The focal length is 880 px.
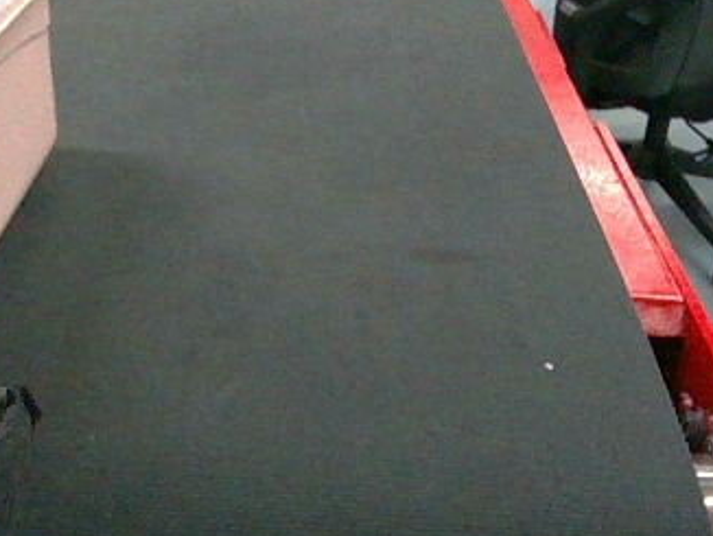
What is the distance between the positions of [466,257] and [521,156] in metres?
0.144

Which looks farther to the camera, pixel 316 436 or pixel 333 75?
pixel 333 75

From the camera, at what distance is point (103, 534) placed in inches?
14.40

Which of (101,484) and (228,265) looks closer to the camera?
(101,484)

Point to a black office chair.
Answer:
(679, 1)

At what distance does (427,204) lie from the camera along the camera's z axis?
56.7cm

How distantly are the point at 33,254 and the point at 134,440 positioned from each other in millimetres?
164

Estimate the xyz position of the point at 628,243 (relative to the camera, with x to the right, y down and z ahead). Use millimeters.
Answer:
(164, -15, 541)

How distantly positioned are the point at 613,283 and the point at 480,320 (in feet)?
0.289

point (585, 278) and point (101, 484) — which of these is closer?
point (101, 484)

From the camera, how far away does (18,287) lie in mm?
473

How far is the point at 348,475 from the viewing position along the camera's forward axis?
1.266 ft

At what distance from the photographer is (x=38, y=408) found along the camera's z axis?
401 millimetres

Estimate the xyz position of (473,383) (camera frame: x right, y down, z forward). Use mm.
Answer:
(55, 55, 428)

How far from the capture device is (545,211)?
0.567 metres

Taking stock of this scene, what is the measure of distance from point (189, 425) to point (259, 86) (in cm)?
39.2

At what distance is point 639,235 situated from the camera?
0.549 meters

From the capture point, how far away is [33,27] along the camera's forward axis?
49.3cm
